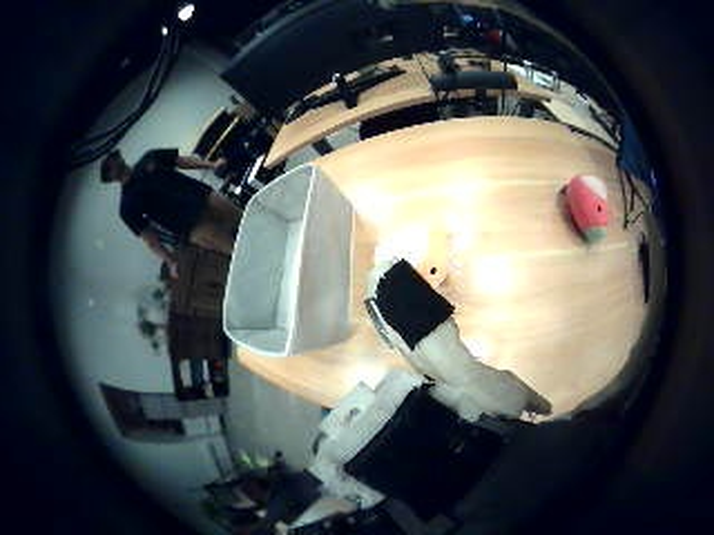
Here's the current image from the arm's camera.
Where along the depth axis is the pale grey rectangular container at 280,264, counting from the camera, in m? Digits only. 0.448
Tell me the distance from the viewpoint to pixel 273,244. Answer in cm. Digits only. 43.6
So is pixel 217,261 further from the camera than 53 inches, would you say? Yes.
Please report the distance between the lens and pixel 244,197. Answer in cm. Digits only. 207.6
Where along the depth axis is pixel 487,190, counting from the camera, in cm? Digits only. 27.3
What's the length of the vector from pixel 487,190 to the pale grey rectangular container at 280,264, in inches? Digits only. 21.0
